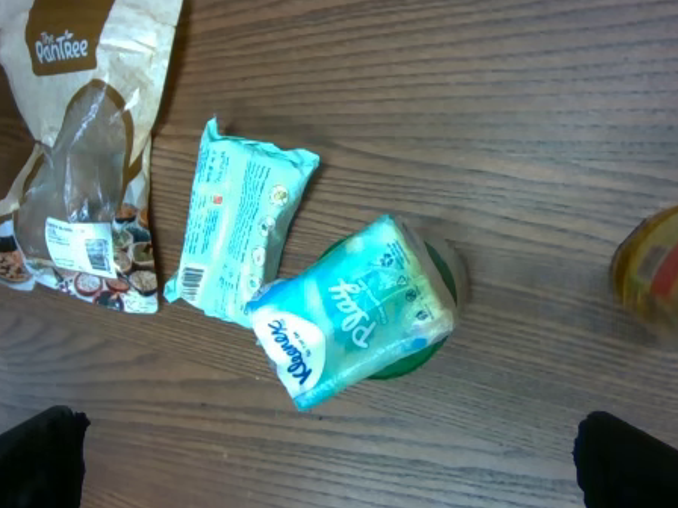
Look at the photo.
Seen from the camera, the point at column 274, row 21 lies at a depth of 0.315 m.
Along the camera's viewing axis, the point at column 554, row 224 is 0.263 m out.
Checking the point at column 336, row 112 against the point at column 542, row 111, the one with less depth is the point at column 542, row 111.
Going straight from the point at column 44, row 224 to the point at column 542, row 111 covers 0.322 m.
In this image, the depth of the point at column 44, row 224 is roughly 0.331 m.
